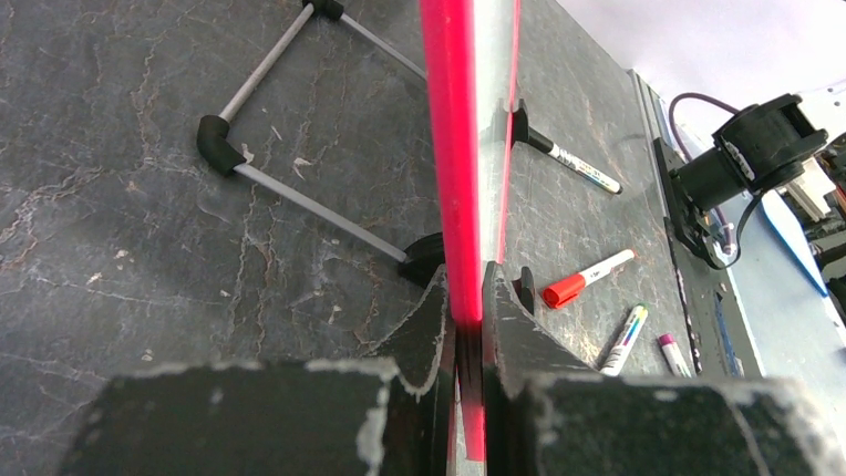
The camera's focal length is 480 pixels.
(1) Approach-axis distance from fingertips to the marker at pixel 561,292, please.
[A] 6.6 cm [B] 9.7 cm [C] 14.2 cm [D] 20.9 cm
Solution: [A]
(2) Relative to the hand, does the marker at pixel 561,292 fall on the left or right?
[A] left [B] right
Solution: [B]
